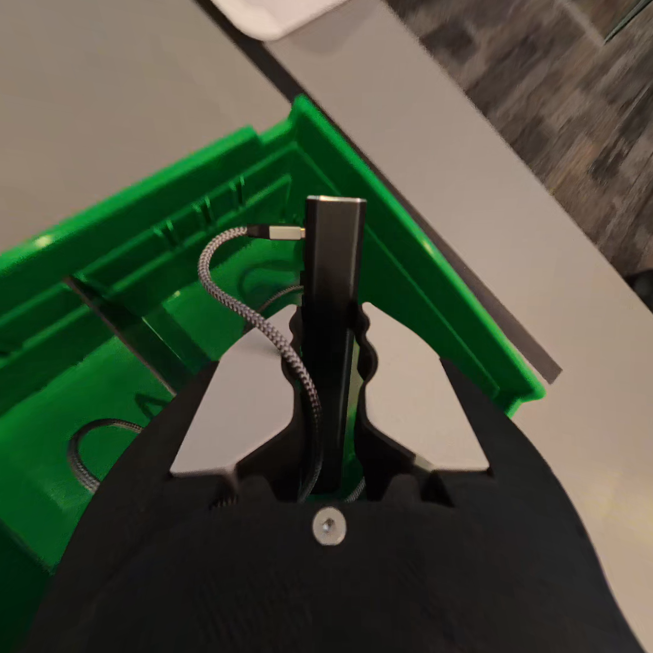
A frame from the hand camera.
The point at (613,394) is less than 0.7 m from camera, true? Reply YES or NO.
YES
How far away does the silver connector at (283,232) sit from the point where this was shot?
0.130 m
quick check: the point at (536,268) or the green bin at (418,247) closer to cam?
the green bin at (418,247)
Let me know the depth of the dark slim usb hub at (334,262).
0.121 m
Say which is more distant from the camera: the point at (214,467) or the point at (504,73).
the point at (504,73)
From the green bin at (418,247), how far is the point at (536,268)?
0.233 m
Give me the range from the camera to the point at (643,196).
1.499 m
